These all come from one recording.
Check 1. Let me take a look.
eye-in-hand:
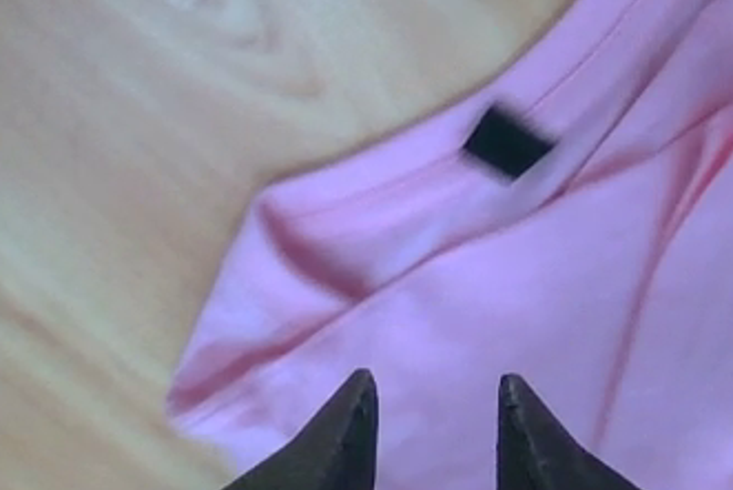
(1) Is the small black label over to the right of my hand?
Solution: Yes.
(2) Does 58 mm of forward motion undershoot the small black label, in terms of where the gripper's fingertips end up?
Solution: Yes.
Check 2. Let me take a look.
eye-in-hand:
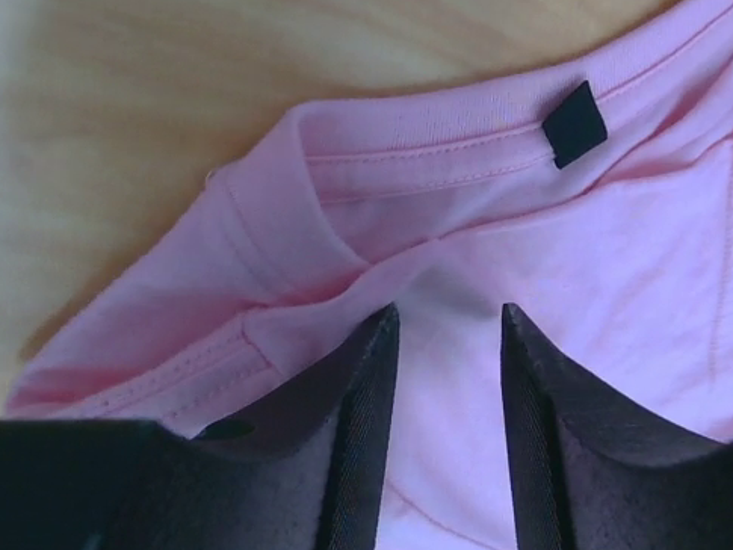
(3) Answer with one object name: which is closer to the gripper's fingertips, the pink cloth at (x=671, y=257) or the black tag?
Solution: The black tag.
